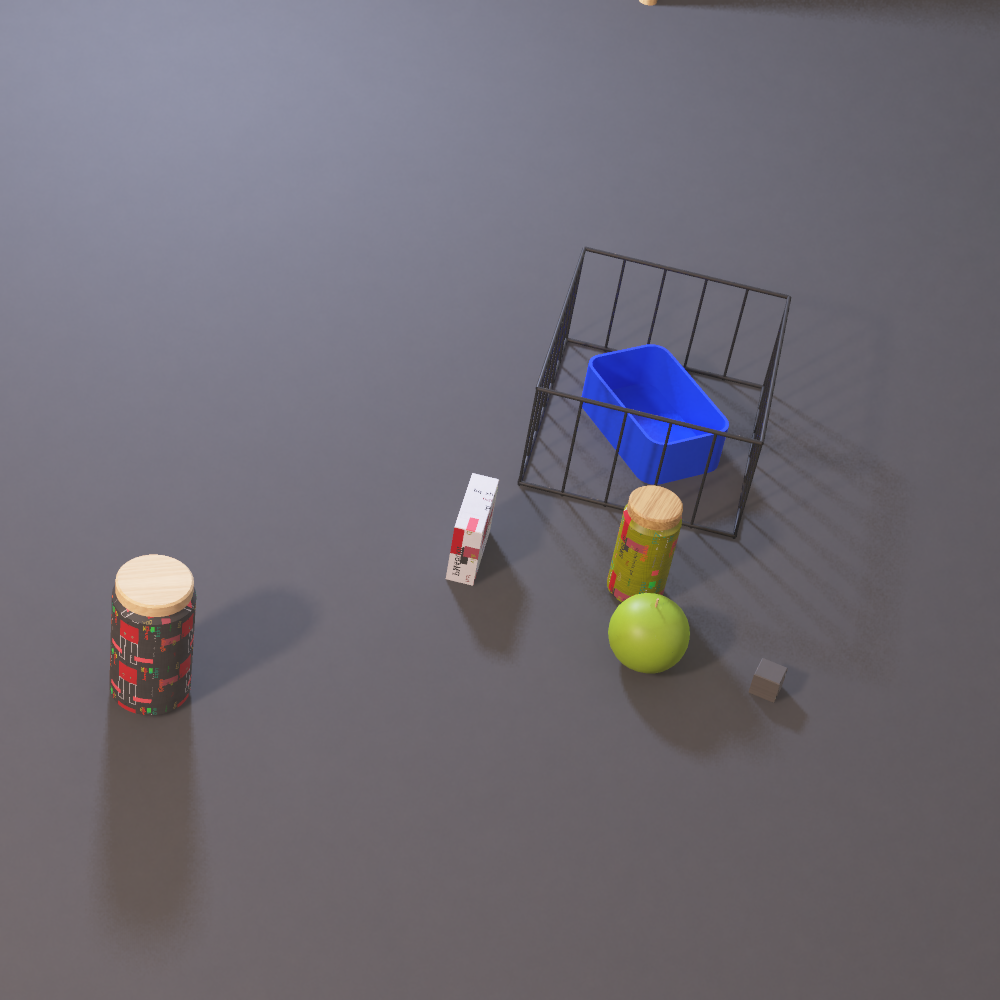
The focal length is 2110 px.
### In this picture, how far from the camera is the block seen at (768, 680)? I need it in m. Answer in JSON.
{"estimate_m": 2.12}

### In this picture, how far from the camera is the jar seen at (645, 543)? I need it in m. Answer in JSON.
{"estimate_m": 2.14}

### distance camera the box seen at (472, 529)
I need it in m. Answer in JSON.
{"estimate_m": 2.15}

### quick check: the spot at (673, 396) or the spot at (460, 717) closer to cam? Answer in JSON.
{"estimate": "spot at (460, 717)"}

